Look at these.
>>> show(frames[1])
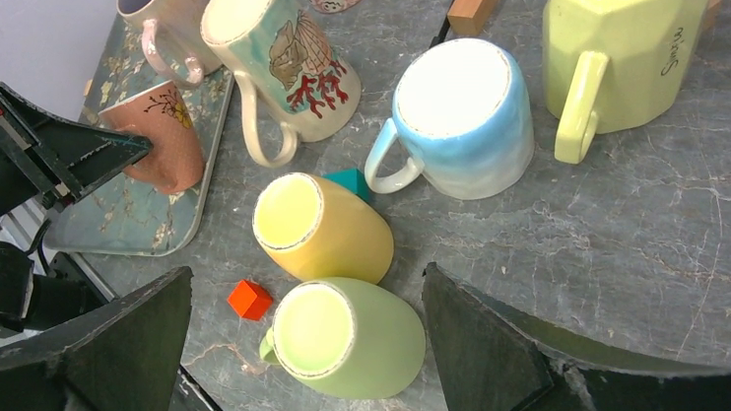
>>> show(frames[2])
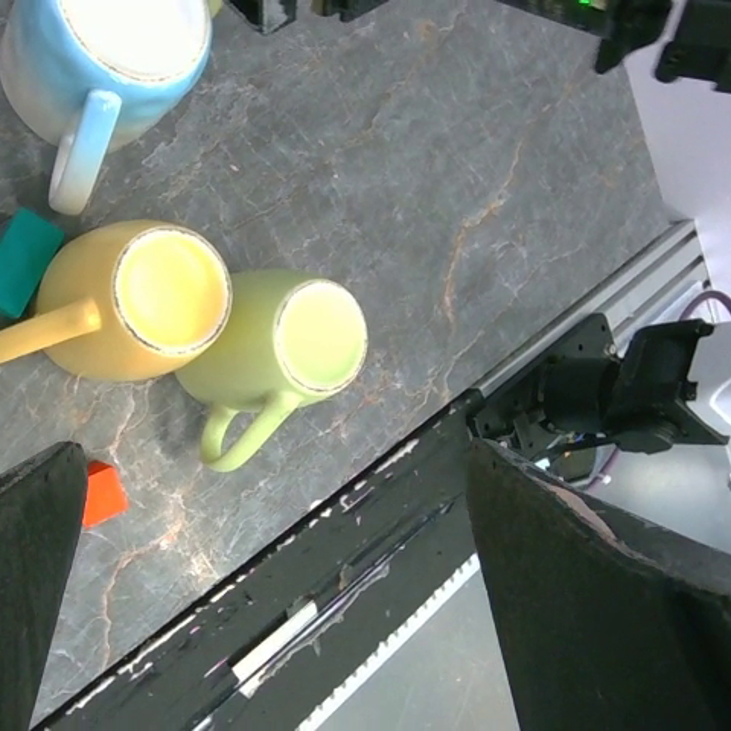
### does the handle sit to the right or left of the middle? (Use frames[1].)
right

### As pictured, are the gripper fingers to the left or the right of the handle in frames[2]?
right

